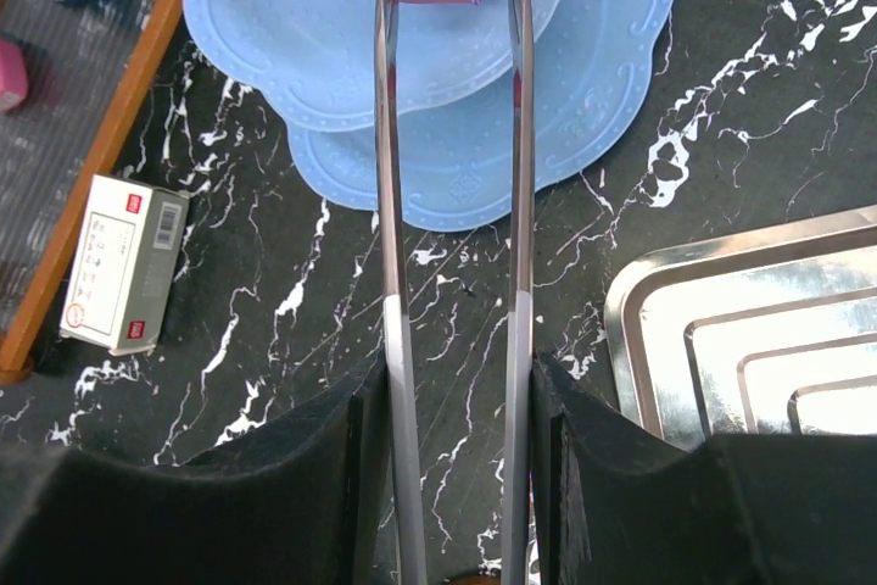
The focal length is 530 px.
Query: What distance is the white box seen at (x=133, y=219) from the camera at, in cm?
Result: 35.0 cm
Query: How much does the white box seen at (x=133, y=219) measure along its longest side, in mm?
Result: 112 mm
